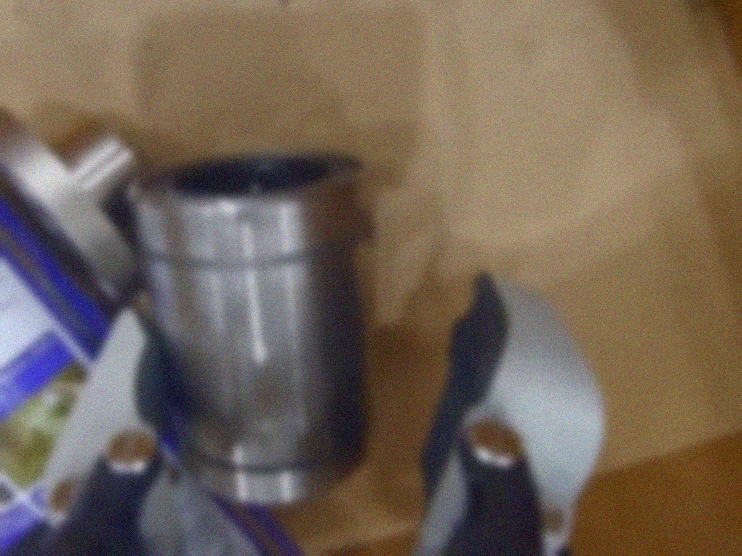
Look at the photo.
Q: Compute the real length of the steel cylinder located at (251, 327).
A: Around 0.072 m
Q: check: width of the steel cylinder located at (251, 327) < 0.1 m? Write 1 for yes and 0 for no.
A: 1
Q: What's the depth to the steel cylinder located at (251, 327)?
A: Around 0.096 m
